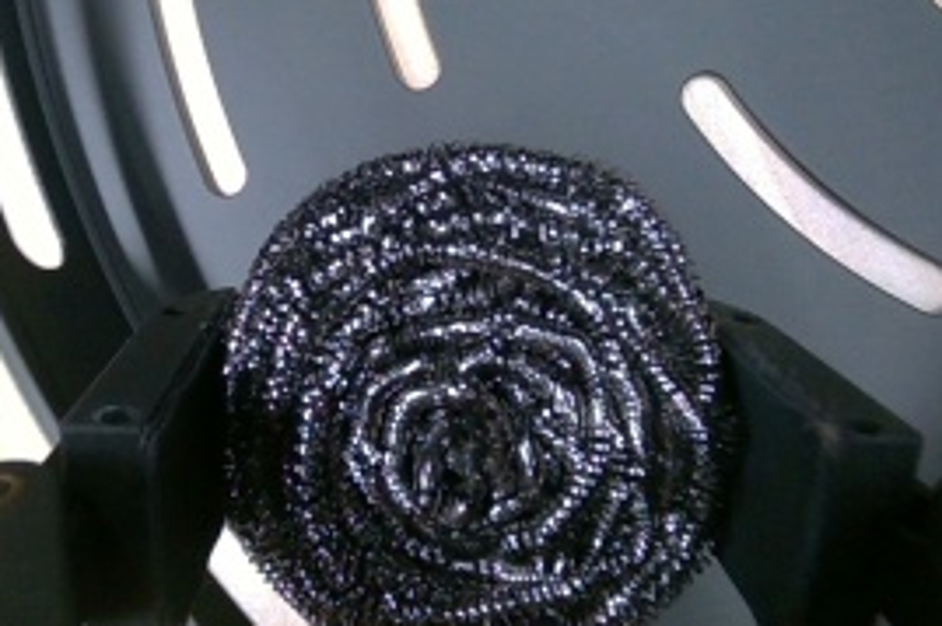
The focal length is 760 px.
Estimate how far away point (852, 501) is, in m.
0.066
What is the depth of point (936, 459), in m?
0.129
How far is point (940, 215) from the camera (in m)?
0.126
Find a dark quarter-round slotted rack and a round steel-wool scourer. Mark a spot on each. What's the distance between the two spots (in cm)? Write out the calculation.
Dark quarter-round slotted rack: pixel (866, 148), depth ~ 12.7 cm
Round steel-wool scourer: pixel (481, 417), depth ~ 7.6 cm
Gap across the image ~ 8.1 cm
Depth gap = 12.7 - 7.6 = 5.1 cm
Straight-line distance = sqrt(gap across the image**2 + depth gap**2) = sqrt(8.1**2 + 5.1**2) = 9.6 cm
